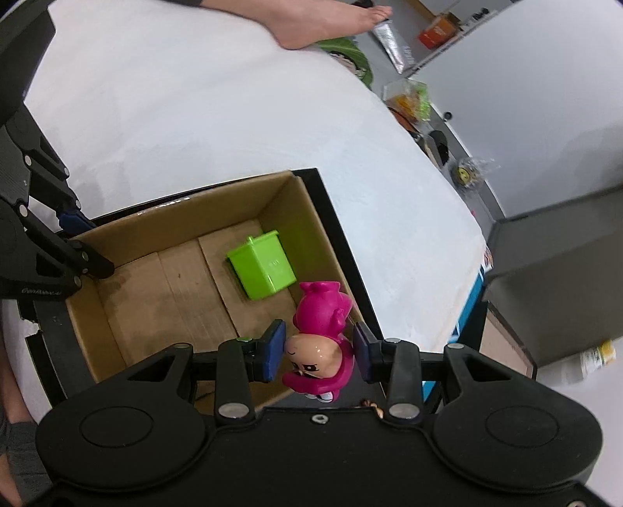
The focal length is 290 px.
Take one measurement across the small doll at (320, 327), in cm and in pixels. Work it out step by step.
Physical size: about 5.8 cm
Edge pixels: (316, 398), (324, 281)
Size in the image = sqrt((324 - 316)^2 + (398 - 281)^2) = 117 px
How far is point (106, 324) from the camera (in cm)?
20.6
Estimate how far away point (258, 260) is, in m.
0.253
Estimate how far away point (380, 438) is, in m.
0.049
